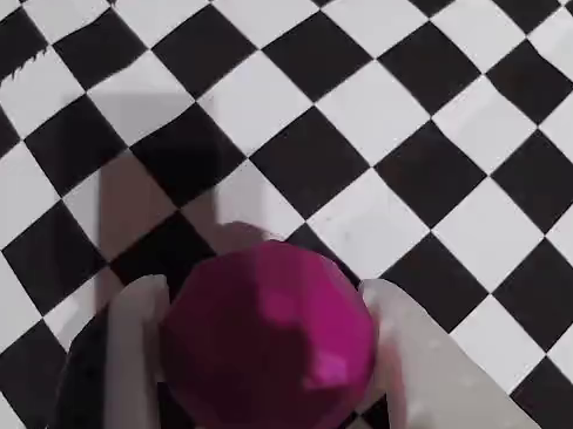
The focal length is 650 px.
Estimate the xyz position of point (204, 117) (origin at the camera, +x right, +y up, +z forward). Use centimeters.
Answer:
(-1.9, 2.3, 15.1)

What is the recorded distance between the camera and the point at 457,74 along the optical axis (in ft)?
0.507

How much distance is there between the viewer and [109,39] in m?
0.159

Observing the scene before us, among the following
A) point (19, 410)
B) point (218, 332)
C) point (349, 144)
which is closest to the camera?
point (218, 332)

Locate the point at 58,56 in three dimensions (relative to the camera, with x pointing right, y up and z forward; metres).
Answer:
(-0.061, 0.041, 0.157)

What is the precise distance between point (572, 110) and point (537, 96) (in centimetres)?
1.1

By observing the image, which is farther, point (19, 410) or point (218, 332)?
point (19, 410)

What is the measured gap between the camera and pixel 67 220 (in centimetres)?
14.2

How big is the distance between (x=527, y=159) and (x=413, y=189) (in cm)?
3.1

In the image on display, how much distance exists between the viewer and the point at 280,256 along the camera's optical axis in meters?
0.109

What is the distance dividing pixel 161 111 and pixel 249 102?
2.1 cm

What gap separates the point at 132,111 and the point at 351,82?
0.054m

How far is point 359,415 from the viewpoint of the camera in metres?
0.129

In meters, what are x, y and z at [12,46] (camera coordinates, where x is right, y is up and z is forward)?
(-0.077, 0.046, 0.159)

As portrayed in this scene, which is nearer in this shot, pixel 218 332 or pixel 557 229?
pixel 218 332

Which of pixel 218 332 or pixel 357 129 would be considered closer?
pixel 218 332

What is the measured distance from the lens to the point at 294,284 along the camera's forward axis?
103 millimetres

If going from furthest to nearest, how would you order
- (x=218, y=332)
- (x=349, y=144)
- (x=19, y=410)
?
(x=349, y=144) > (x=19, y=410) > (x=218, y=332)

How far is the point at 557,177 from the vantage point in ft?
0.477

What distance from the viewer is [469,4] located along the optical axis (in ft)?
0.531

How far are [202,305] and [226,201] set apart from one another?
0.044 metres

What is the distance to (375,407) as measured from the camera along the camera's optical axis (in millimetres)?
129

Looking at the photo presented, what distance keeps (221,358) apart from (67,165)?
73 millimetres
